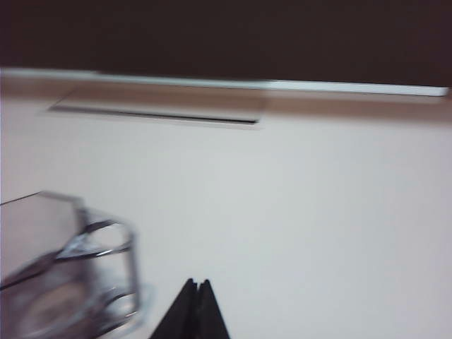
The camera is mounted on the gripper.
the mug @ 67,283 lateral side relative to the gripper: left
the mug @ 67,283 along-axis offset from the jaw tips (cm): 11.3
